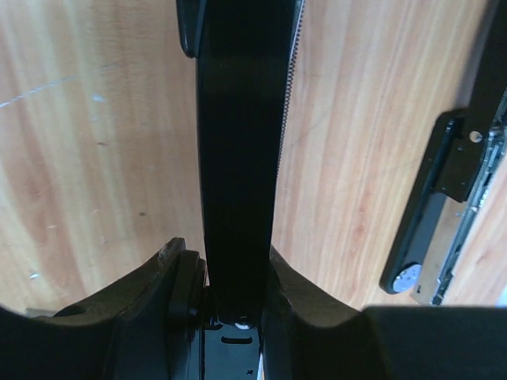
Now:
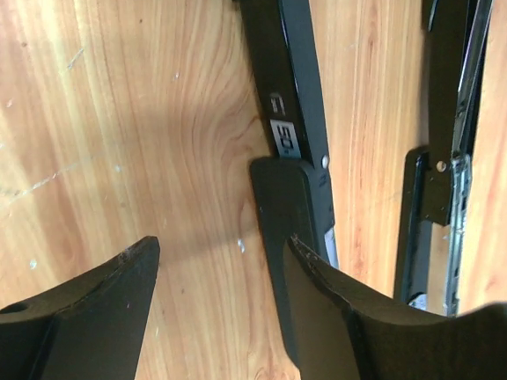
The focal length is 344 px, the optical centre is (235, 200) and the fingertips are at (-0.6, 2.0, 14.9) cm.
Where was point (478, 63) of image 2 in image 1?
out of view
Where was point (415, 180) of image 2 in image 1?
[440, 147]
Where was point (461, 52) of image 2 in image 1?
out of view
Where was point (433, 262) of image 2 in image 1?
[437, 236]
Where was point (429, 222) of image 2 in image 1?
[443, 195]
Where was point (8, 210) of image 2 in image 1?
out of view
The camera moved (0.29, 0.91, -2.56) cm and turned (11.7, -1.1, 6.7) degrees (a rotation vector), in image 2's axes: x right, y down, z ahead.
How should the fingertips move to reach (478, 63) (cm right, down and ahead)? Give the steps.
Match in image 1: out of view, so can't triangulate
Estimated depth ≈ 19.4 cm
Right of the camera ≈ 13.9 cm
Down from the camera ≈ -7.9 cm
From the fingertips = (right, down, depth) - fingertips = (13.9, -7.9, 19.4) - (-0.6, 2.0, 14.9) = (14.5, -9.9, 4.5) cm
Would closing now pinch that exact spot? no
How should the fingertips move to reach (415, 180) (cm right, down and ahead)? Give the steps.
Match in image 1: (440, 147)
Lens distortion: small
Corrected for the turn = (440, 147) rotated by (-11.7, 1.1, -6.7) degrees = (442, 194)
Disparity in x = 442 - 415 = 27 px
Pixels from centre = 442 - 235 = 207 px
Depth = (focal length * move right - pixels from centre * move ahead) / disparity = (344 * 0.29 - 207 * (-2.56)) / 27 = (99.76 - (-529.92)) / 27 = 629.68 / 27 = 23.3 cm
Right of the camera ≈ 12.4 cm
Down from the camera ≈ -1.4 cm
From the fingertips = (right, down, depth) - fingertips = (12.4, -1.4, 23.3) - (-0.6, 2.0, 14.9) = (13.0, -3.4, 8.4) cm
Would closing now pinch that exact spot? no
